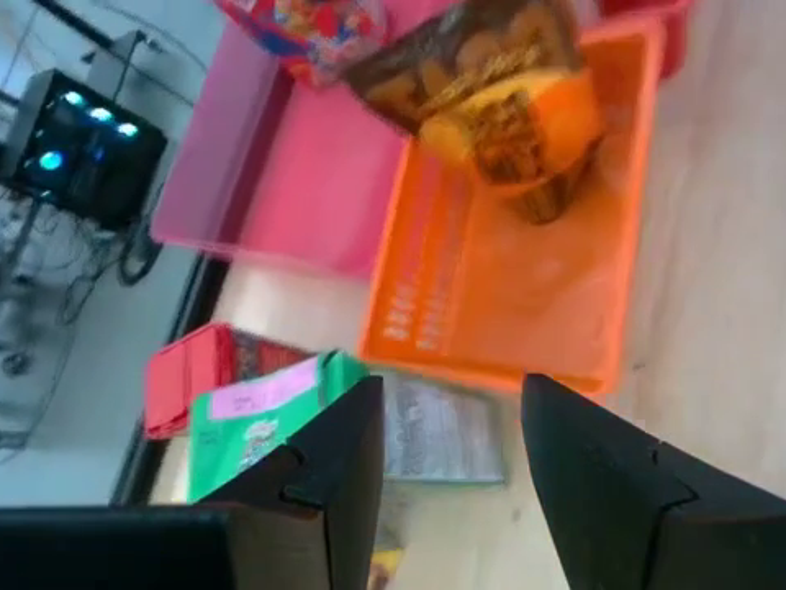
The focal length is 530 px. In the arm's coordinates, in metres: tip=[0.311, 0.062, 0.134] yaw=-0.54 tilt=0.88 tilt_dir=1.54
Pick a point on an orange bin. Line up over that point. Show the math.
Orange bin: at (510, 281)
Going straight down, the gripper lands at: (599, 457)
Error right in the picture ~ -0.030 m
Error up in the picture ~ 0.088 m
Picture right, in the arm's axes = (cos(yaw), sin(yaw)) = (cos(-0.54), sin(-0.54)) = (0.858, -0.514)
Picture up, in the arm's axes = (-sin(yaw), cos(yaw)) = (0.514, 0.858)
Move = error right * picture right + error up * picture up = -0.030 * (0.858, -0.514) + 0.088 * (0.514, 0.858) = (0.019, 0.091) m
Goal = tip + move = (0.311, 0.062) + (0.019, 0.091) = (0.330, 0.153) m
Length of the move = sqrt(0.019**2 + 0.091**2) = 0.093 m
Lined up already (within 0.02 m)? 0.093 >= 0.02, so no
